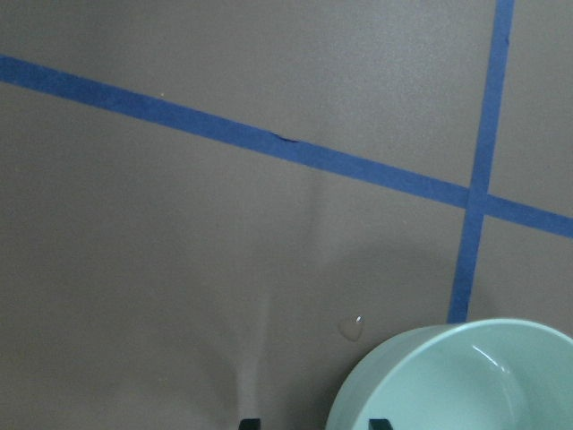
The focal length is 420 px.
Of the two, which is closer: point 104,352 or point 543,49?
point 104,352

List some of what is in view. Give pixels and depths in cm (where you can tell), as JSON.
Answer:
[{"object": "small water drop", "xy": [351, 328]}, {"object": "bowl", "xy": [465, 385], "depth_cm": 18.0}]

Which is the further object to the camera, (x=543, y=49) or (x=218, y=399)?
(x=543, y=49)

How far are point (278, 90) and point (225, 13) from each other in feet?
0.128

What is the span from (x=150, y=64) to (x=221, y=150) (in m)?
0.044

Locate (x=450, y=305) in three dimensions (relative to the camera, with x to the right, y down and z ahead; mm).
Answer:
(74, 40, 188)

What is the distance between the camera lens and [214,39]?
174mm

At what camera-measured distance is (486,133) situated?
0.644 ft

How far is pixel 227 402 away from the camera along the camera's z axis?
6.52 inches

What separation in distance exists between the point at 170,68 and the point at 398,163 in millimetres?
106

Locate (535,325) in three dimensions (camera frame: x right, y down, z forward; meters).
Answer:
(0.086, 0.038, 0.143)

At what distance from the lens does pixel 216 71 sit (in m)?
0.173

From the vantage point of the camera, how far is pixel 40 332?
154 millimetres

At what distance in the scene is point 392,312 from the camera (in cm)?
18.2

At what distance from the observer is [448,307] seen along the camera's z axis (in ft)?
0.615

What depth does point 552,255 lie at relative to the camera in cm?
20.0

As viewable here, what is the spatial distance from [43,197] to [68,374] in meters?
0.067

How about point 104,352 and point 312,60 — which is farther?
point 312,60
